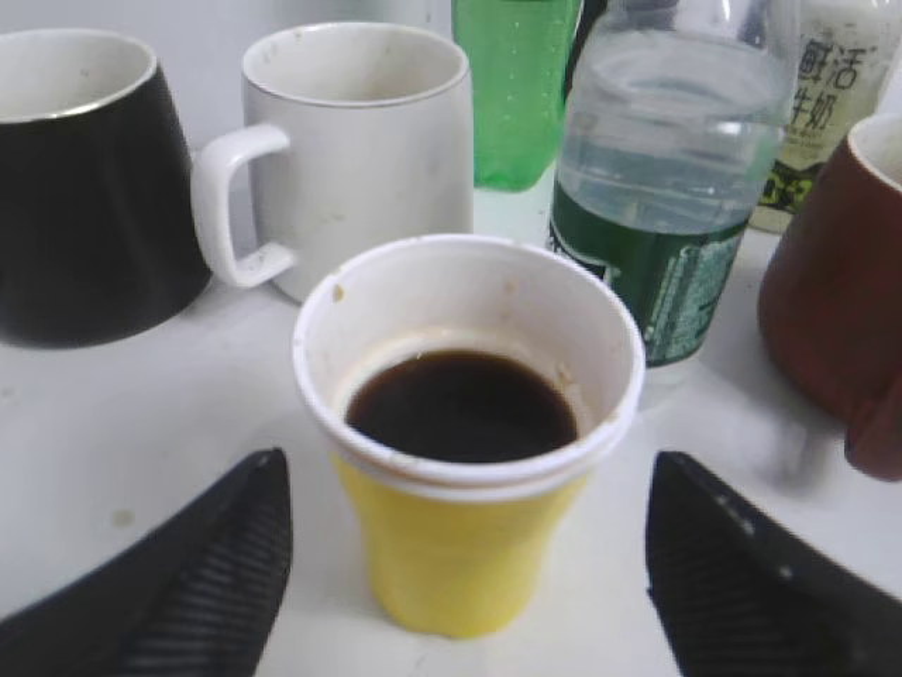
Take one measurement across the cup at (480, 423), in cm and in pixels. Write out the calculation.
Physical size ≈ 6.4 cm
Endpoints: (338, 475), (645, 364)
Size in pixels = √((645 − 338)² + (475 − 364)²) = 326 px
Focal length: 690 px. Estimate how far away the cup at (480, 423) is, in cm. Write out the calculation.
Distance from the camera = focal length × physical size ÷ size in pixels = 690 × 6.4 ÷ 326 = 13.5 cm
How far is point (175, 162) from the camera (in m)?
0.251
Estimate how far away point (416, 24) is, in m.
0.410
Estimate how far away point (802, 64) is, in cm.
28.5
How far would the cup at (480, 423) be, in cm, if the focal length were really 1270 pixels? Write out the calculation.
Distance from the camera = focal length × physical size ÷ size in pixels = 1270 × 6.4 ÷ 326 = 24.9 cm
